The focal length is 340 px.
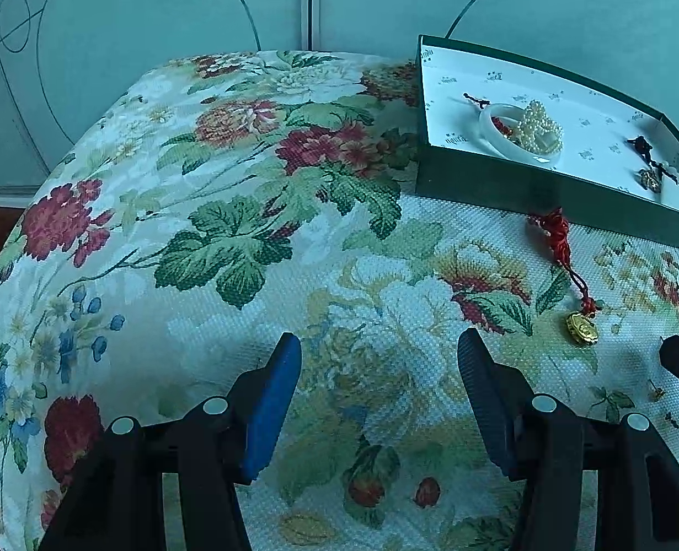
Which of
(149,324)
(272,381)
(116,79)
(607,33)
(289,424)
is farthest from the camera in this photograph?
(116,79)

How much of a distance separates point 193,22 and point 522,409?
0.50 metres

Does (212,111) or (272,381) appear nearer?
(272,381)

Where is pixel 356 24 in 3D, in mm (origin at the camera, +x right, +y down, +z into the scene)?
(11, -289, 314)

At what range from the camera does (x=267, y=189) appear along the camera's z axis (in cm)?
18.9

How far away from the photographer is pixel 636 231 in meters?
0.17

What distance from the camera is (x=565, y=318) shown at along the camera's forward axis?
14.2 cm

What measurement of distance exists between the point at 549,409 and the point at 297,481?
9.1 cm

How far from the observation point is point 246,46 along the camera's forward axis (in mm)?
353

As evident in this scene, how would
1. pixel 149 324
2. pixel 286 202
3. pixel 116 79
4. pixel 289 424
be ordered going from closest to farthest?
pixel 289 424
pixel 149 324
pixel 286 202
pixel 116 79

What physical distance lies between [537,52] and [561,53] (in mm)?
33

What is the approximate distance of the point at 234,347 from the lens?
13.9 centimetres

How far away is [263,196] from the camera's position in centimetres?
18.6

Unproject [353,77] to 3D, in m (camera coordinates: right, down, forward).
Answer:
(0.008, -0.181, 0.272)

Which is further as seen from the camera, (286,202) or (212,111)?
(212,111)

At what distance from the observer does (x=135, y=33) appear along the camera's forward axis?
0.33 meters

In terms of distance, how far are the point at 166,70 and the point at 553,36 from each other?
1.490ft

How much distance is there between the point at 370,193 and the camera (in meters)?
0.19

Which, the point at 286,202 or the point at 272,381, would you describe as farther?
the point at 286,202

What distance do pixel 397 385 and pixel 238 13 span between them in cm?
43.6

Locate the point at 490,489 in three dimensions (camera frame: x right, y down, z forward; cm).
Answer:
(5.6, 8.5, 10.3)

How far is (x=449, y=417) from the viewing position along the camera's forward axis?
0.398ft

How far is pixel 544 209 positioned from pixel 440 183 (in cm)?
6.8
